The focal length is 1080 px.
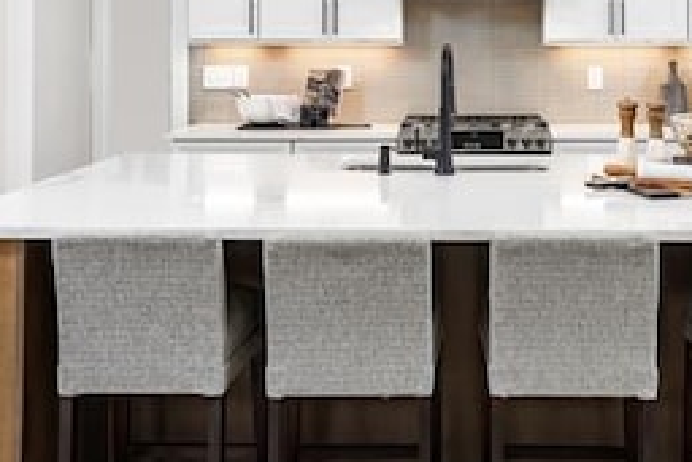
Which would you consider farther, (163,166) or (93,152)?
(93,152)

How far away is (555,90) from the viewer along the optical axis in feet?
17.7

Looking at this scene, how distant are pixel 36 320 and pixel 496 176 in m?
1.30

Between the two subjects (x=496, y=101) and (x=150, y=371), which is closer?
(x=150, y=371)

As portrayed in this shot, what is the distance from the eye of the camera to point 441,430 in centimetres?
290

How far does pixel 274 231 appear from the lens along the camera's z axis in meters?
2.26

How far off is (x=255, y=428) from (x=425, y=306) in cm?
83

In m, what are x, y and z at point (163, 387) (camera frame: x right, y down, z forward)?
(-0.38, 0.32, 2.39)

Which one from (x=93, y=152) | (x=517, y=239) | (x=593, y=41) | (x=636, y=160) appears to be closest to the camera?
(x=517, y=239)

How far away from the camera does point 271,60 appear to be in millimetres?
5577

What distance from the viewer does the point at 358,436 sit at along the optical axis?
3.02 meters

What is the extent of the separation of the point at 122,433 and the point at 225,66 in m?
2.90

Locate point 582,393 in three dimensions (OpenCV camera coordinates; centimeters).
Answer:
(50, 34, 228)

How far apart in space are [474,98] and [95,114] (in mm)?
2840

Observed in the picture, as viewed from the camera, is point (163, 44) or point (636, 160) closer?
point (636, 160)

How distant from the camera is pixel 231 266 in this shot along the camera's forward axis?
9.76 ft

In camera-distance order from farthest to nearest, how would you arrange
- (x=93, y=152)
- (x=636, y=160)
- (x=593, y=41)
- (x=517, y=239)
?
(x=93, y=152), (x=593, y=41), (x=636, y=160), (x=517, y=239)

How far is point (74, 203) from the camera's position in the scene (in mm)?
2640

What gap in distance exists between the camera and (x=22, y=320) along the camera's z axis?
2451 millimetres

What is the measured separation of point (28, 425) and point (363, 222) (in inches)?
34.2

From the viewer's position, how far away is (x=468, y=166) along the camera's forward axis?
3427mm

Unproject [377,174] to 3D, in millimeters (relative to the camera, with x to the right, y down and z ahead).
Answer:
(94, -170, 3217)

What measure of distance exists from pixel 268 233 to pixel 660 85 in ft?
11.7
